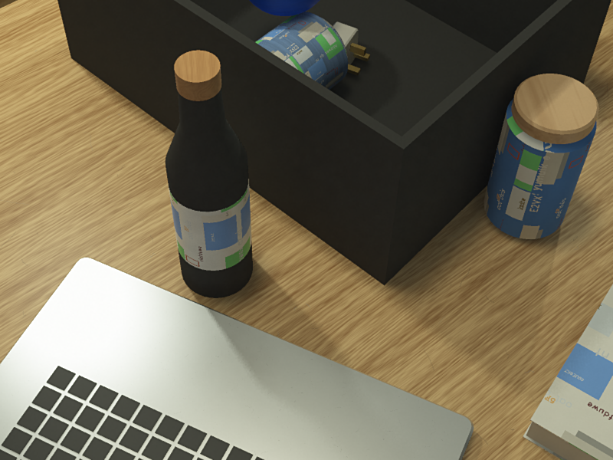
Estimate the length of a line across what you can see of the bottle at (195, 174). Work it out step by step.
Actual span ~ 5.8 cm
Opposite edges: (167, 178), (247, 169)
Span in the image = sqrt((247 - 167)**2 + (178 - 169)**2) = 81 px
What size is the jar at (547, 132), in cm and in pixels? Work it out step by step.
Actual span ~ 14.4 cm
Opposite edges: (513, 235), (566, 76)
Span in the image = sqrt((566 - 513)**2 + (235 - 76)**2) = 168 px
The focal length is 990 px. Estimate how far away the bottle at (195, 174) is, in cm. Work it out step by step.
Distance from the camera = focal length * actual span / span in the image = 990 * 5.8 / 81 = 70.9 cm
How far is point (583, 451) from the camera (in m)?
0.704
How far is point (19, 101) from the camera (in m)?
0.942
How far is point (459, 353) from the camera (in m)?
0.784
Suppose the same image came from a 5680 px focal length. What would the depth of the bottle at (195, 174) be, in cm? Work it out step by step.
Distance from the camera = focal length * actual span / span in the image = 5680 * 5.8 / 81 = 406.7 cm
